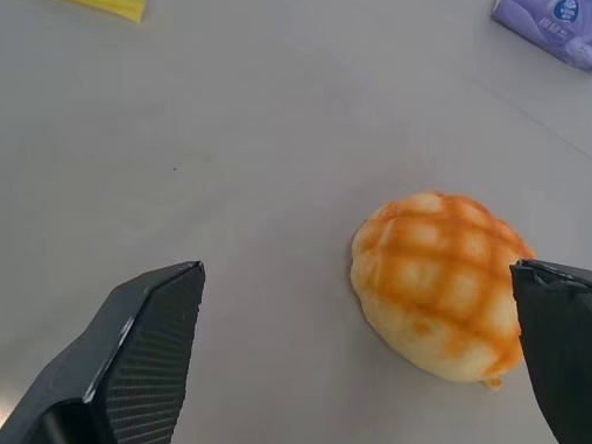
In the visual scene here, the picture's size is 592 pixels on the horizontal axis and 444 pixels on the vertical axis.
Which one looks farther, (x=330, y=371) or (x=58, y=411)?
(x=330, y=371)

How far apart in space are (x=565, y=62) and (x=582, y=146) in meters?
0.124

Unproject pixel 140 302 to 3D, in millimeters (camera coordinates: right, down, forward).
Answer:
(-25, 13, 74)

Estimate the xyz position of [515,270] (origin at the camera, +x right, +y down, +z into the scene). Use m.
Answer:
(0.047, 0.011, 0.096)

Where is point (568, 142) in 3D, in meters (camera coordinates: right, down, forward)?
(0.215, -0.063, 0.353)

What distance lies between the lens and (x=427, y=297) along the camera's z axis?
18.3 cm

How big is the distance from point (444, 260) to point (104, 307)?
148mm

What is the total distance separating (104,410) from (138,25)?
0.269 m

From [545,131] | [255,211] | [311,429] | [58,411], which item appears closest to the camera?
[58,411]

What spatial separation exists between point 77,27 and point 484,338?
0.264 meters

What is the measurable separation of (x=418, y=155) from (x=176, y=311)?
0.230 m

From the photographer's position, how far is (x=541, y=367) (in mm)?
84

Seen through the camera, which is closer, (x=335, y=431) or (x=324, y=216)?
(x=335, y=431)

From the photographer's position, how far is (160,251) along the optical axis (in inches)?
7.65

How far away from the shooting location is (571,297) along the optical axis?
0.073 m

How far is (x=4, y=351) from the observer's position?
0.155 m

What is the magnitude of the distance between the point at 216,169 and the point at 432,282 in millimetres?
118

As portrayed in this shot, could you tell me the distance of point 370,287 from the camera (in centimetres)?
19.4

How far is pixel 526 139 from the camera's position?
336 mm

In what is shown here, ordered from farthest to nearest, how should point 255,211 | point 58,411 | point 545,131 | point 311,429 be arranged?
point 545,131
point 255,211
point 311,429
point 58,411

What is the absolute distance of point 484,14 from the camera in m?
0.453

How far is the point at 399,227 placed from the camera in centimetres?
20.3

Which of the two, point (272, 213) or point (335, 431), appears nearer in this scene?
point (335, 431)
